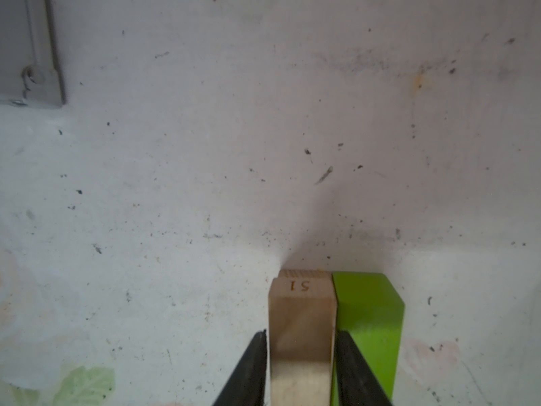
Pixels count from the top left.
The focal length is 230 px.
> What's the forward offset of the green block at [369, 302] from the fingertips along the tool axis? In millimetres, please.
12 mm more.
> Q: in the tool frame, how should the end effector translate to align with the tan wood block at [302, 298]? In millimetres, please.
Roughly 1 mm to the right and 26 mm up.
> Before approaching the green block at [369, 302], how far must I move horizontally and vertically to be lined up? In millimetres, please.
About 32 mm to the right and 9 mm up.
